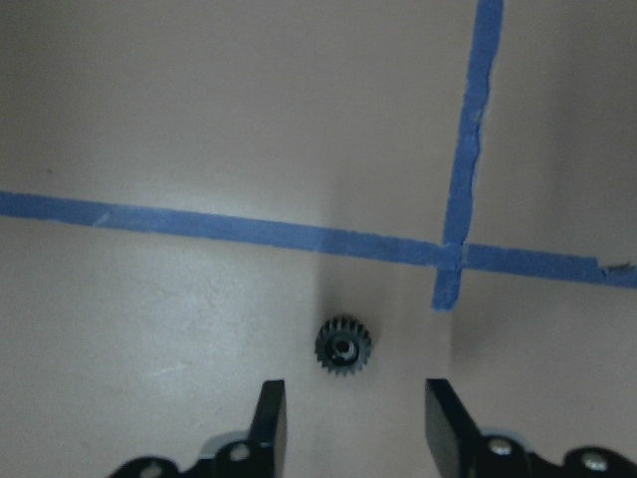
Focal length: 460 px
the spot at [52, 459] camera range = 20.2 centimeters
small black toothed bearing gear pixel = [342, 347]
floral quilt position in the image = not in view
